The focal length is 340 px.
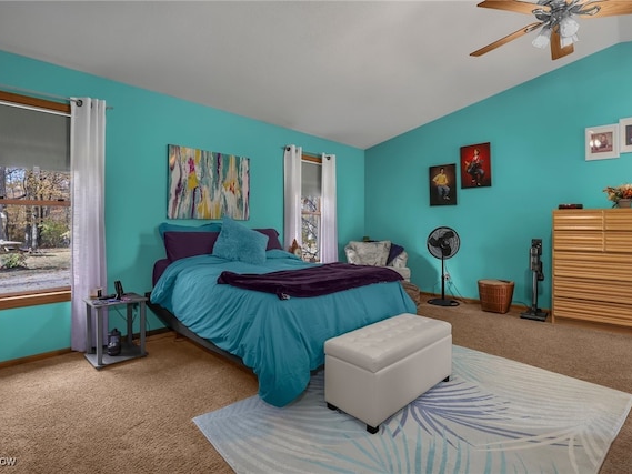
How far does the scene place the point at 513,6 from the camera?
223cm

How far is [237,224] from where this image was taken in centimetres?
348

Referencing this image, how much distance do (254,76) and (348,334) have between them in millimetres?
2749

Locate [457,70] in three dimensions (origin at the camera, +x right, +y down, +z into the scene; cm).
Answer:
(162, -191, 388)

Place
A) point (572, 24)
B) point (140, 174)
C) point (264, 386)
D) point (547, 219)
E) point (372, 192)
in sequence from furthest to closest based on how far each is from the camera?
point (372, 192) → point (547, 219) → point (140, 174) → point (572, 24) → point (264, 386)

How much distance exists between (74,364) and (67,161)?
5.74 feet

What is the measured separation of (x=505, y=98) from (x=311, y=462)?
4879 millimetres

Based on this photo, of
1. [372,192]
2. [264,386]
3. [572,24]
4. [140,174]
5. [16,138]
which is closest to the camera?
[264,386]

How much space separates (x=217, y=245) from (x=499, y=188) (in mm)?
3794

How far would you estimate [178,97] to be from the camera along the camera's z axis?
3.60 meters

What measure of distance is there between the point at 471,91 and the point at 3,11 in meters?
4.74

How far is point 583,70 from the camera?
3995 mm

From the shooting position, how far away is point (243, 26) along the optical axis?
8.85 feet

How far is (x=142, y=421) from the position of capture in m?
1.87

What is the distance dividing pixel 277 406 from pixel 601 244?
3703mm

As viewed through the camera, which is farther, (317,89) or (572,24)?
(317,89)

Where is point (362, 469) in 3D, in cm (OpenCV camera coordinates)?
(21, 104, 150)

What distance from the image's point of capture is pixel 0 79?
8.49 feet

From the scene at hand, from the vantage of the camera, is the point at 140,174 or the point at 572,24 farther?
the point at 140,174

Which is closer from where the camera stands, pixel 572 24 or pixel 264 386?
pixel 264 386

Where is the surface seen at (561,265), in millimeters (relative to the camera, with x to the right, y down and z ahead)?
(2744, 324, 3810)

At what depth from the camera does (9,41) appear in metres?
2.51

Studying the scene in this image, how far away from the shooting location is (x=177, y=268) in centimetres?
301
